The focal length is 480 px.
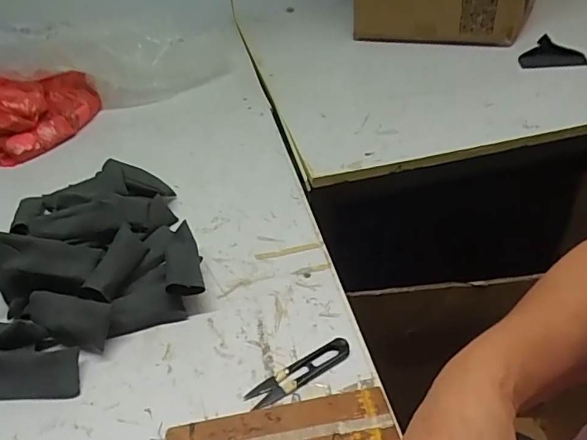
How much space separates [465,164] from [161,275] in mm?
462

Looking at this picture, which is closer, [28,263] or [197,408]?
[197,408]

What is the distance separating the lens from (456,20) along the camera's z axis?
1056 mm

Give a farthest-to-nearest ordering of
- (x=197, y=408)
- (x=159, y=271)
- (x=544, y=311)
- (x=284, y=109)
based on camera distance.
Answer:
(x=284, y=109) → (x=159, y=271) → (x=197, y=408) → (x=544, y=311)

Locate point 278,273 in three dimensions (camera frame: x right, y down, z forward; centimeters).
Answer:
(-1.8, 5.9, 52.5)

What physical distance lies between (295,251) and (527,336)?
1.038 feet

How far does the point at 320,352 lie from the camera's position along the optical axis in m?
0.435

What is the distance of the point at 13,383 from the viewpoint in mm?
422

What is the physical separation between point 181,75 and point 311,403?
805mm

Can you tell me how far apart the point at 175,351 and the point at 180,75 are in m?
0.714

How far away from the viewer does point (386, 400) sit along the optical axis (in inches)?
15.24

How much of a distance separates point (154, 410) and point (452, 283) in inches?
23.64

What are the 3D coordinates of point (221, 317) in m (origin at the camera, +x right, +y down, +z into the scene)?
(-0.073, 0.099, 0.481)

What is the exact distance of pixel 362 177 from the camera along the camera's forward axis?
26.62 inches

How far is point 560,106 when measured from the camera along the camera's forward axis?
1027 millimetres

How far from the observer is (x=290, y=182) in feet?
2.183

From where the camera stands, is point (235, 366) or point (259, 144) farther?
point (259, 144)

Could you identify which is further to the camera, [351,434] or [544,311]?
[351,434]

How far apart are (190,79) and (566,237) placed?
81.2 centimetres

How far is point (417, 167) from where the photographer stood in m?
0.689

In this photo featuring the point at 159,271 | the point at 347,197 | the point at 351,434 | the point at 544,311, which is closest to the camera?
the point at 544,311

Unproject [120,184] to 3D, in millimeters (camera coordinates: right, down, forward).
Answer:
(-229, -47, 619)

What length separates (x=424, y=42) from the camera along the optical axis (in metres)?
0.985
